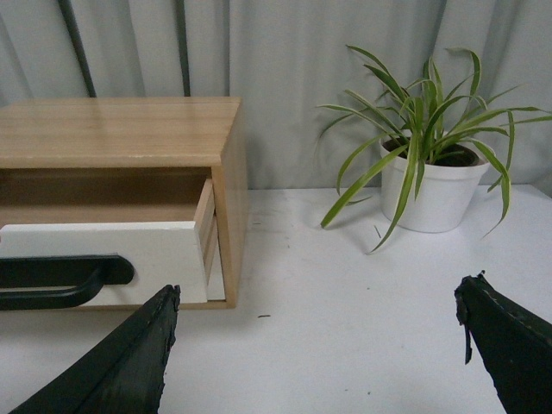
(1) I'd like to know the distance between pixel (340, 137) and the black handle at pixel (61, 281). (in centimeters)
Don't guess: give "skip" if it isn't shown.
Solution: About 51.2 cm.
